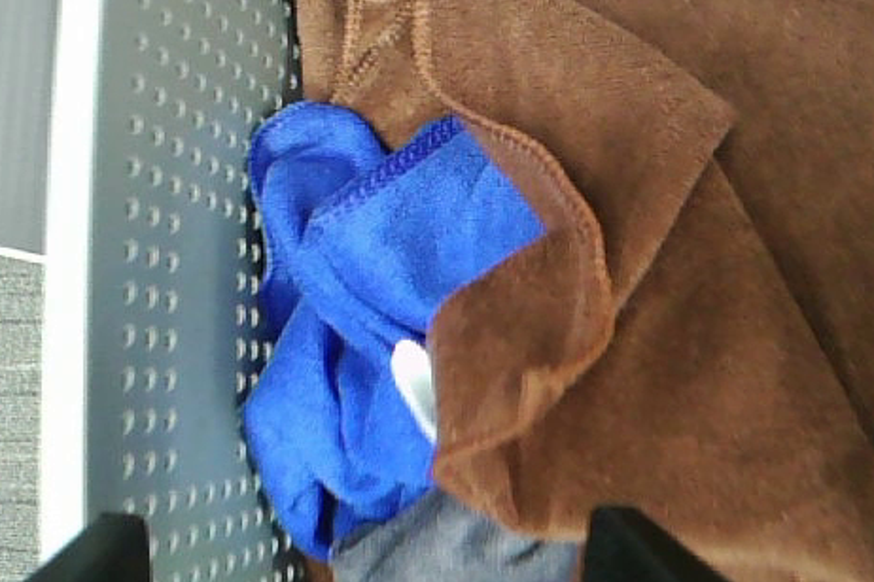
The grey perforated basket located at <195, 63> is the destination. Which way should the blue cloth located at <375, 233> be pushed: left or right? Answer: left
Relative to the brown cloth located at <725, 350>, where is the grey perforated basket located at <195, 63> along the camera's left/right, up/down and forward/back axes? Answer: left by 125 mm, up by 77 mm, forward by 47 mm
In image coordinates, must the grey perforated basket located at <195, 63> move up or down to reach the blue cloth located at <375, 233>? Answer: down
